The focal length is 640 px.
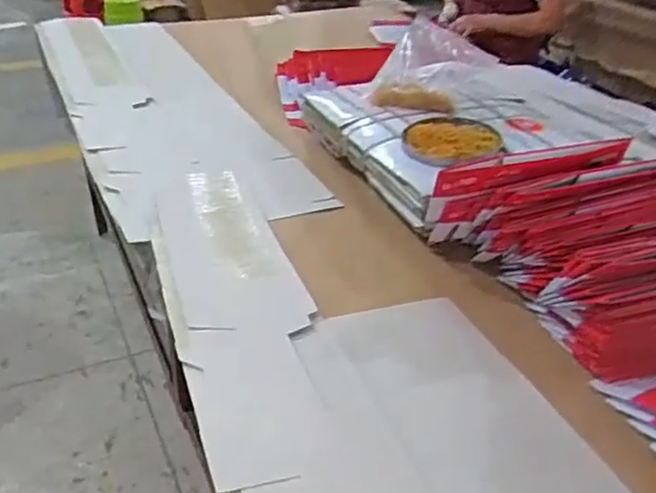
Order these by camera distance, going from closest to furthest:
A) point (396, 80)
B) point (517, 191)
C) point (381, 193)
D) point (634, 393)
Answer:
point (634, 393)
point (517, 191)
point (381, 193)
point (396, 80)

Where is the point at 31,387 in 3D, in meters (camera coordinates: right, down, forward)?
(-0.759, 0.360, 1.632)

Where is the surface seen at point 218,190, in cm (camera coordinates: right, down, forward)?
(-19.0, -9.7, 111.2)

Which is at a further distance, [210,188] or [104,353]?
[104,353]

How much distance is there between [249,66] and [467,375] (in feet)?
4.665

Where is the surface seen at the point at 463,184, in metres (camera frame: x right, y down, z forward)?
(0.190, -0.087, 0.904)

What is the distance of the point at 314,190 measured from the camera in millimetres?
1145

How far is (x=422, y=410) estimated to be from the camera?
0.682 meters

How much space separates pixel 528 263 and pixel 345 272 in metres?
0.252

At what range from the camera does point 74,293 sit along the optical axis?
1.954 meters

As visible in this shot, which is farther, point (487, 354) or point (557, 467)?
point (487, 354)

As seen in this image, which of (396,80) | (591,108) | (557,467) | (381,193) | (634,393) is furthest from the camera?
(591,108)

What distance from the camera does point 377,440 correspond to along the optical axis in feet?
2.136

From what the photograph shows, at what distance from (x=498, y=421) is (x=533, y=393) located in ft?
0.224

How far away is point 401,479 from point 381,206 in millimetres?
599

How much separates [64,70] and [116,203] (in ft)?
2.175

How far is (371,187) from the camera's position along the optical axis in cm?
117.4

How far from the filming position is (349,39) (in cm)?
209.0

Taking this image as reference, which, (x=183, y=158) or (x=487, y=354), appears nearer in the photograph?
(x=487, y=354)

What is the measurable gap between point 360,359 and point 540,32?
1.798 m

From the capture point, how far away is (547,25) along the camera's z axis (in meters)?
2.171

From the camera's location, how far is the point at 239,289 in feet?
2.863

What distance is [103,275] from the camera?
2.039 m
